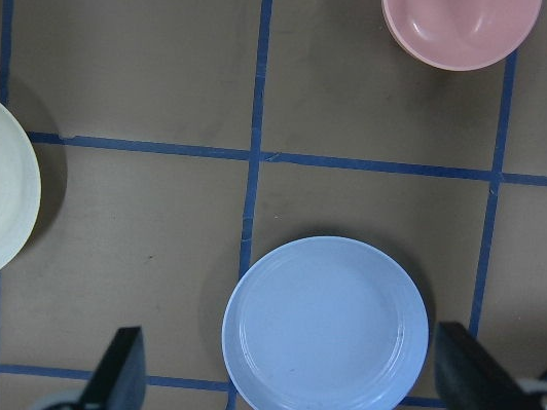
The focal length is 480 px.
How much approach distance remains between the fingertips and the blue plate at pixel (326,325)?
309 millimeters

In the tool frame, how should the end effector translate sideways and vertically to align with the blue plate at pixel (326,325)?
right: 63 millimeters and down: 141 millimeters

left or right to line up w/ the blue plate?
right

